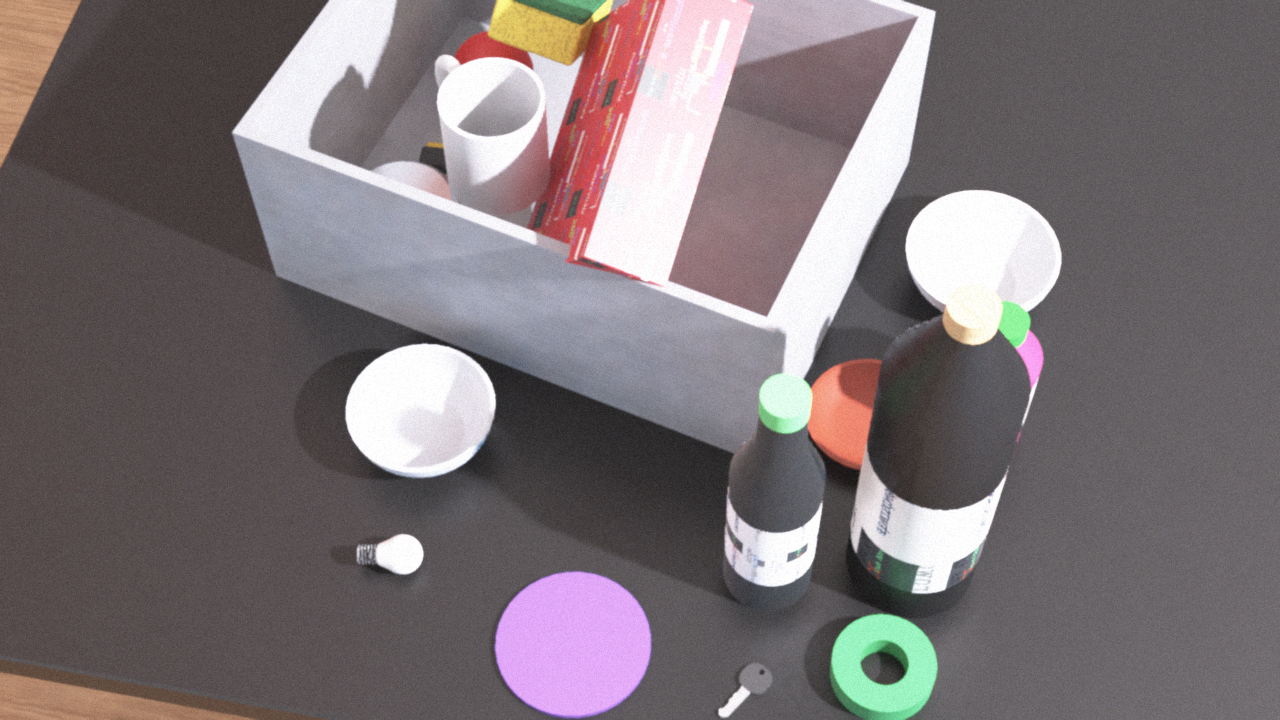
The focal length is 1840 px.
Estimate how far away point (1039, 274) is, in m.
1.367
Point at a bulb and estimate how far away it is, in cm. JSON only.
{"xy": [393, 554], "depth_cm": 124.4}
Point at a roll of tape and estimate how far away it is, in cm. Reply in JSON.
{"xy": [894, 643], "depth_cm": 121.2}
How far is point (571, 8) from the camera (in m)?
1.314
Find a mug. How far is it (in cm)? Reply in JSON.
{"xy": [493, 112], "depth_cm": 131.0}
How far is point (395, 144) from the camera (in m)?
1.463
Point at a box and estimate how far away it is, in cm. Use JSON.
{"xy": [639, 133], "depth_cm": 117.9}
